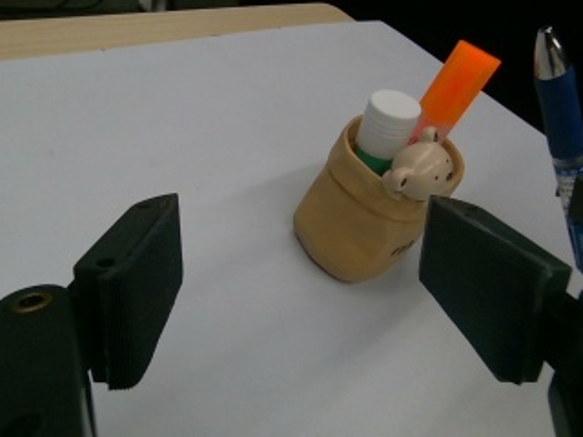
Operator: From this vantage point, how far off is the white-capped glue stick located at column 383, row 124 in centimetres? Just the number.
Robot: 19.0
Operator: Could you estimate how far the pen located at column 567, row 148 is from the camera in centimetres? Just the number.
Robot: 15.4
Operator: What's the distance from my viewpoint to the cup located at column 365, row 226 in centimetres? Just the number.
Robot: 21.4
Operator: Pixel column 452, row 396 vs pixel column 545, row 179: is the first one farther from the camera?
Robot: no
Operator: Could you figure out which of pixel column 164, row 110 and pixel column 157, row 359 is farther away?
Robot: pixel column 164, row 110
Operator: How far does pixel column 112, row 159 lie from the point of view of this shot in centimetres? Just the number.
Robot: 25.7
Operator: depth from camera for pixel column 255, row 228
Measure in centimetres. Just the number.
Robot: 25.5
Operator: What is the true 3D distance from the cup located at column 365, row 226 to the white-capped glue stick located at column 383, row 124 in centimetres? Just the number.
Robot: 5.5
